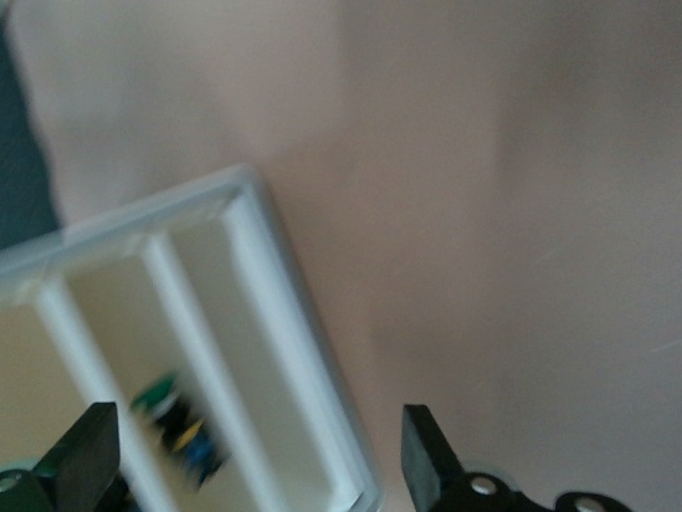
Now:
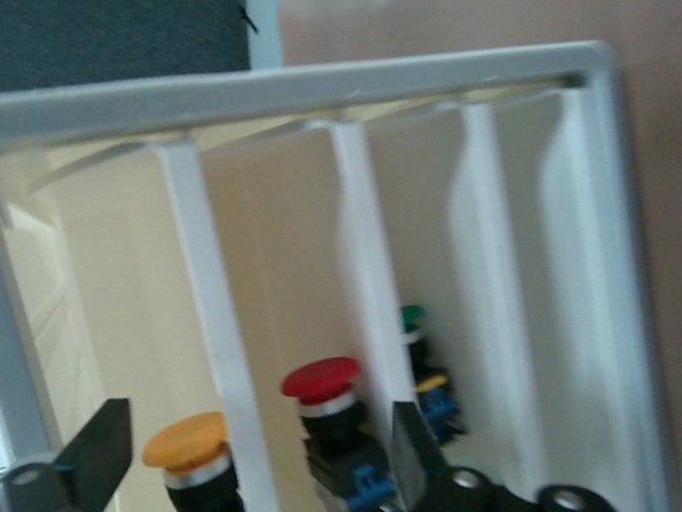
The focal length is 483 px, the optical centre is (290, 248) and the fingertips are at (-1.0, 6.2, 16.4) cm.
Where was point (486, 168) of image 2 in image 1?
[175, 277]
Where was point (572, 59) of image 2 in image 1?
[223, 182]
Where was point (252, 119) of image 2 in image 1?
out of view
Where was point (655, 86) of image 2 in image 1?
[292, 189]
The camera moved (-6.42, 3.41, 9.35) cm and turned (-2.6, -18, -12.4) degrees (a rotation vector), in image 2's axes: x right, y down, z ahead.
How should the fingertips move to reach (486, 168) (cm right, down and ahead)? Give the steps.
Match in image 1: (175, 277)
Lens distortion: small
With the camera's turn undone = (175, 277) rotated by (2.6, 18, 12.4) degrees = (327, 246)
Parallax in x = 327 − 486 = -159 px
Pixels from centre = 327 − 290 = 37 px
Depth = (focal length × move right − pixels from centre × move ahead) ÷ parallax = (483 × (-6.42) − 37 × 9.35) ÷ (-159) = (-3100.86 − 345.95) ÷ (-159) = -3446.81 ÷ (-159) = 21.7 cm
Right of the camera = (x − centre x) × depth ÷ focal length = (486 − 290) × 21.7 ÷ 483 = 8.8 cm
Down from the camera = (y − centre y) × depth ÷ focal length = (168 − 248) × 21.7 ÷ 483 = -3.6 cm
Offset = (right, down, depth) − fingertips = (8.8, -3.6, 21.7) − (-1.0, 6.2, 16.4) = (9.8, -9.8, 5.3) cm
Would the fingertips close on that exact spot? no
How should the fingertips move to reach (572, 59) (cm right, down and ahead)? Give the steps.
Match in image 1: (223, 182)
Lens distortion: small
With the camera's turn undone = (223, 182) rotated by (2.6, 18, 12.4) degrees = (394, 162)
Parallax in x = 394 − 572 = -178 px
Pixels from centre = 394 − 290 = 104 px
Depth = (focal length × move right − pixels from centre × move ahead) ÷ parallax = (483 × (-6.42) − 104 × 9.35) ÷ (-178) = (-3100.86 − 972.4) ÷ (-178) = -4073.26 ÷ (-178) = 22.9 cm
Right of the camera ≈ 13.5 cm
Down from the camera ≈ -9.1 cm
Offset = (right, down, depth) − fingertips = (13.5, -9.1, 22.9) − (-1.0, 6.2, 16.4) = (14.5, -15.3, 6.5) cm
Would the fingertips close on that exact spot? no
